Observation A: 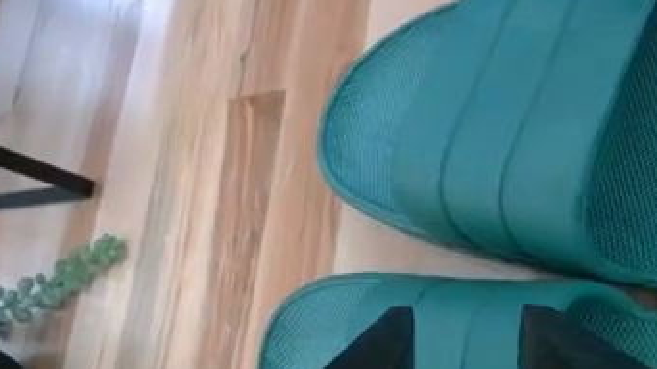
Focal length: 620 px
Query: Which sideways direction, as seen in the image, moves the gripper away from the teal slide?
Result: Left.
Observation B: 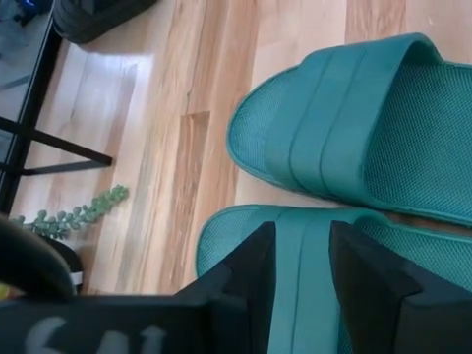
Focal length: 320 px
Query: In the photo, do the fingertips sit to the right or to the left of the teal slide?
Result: Left.
